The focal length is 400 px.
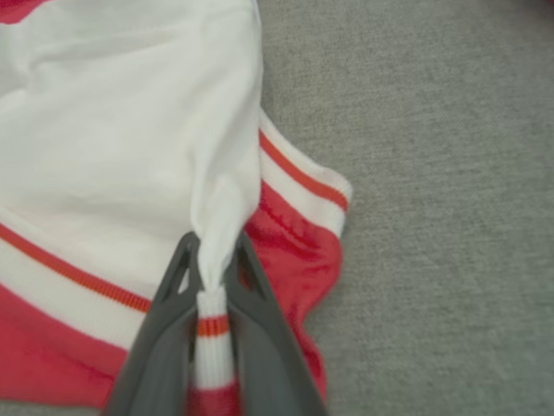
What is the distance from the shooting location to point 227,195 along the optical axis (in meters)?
0.099

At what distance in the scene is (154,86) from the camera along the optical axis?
0.119 metres

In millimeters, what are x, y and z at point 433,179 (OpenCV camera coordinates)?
(44, -8, 124)

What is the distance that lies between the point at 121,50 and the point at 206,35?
0.097 ft

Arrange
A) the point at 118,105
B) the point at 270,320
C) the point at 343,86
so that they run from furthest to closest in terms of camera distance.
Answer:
1. the point at 343,86
2. the point at 118,105
3. the point at 270,320

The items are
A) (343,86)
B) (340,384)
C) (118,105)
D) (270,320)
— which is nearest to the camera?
(270,320)

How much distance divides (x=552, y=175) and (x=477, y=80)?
4.1cm

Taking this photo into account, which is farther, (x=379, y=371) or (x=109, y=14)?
(x=109, y=14)

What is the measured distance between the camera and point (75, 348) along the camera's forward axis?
93mm

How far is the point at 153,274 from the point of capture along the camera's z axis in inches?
3.95

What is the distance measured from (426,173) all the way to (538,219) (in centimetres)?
2.9

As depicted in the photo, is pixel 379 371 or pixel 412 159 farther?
pixel 412 159

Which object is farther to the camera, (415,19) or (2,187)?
(415,19)

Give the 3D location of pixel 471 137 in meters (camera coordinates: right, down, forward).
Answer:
(0.057, -0.021, 0.131)

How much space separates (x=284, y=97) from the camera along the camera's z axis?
145mm

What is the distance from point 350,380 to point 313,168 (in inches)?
2.16

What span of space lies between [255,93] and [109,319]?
75 millimetres

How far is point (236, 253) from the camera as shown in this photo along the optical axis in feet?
0.291

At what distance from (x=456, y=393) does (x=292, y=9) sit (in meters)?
0.158

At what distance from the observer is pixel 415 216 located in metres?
0.117

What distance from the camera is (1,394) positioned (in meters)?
0.091

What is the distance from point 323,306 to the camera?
10.4 centimetres

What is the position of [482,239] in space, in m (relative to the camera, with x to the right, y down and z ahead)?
(0.052, 0.008, 0.113)
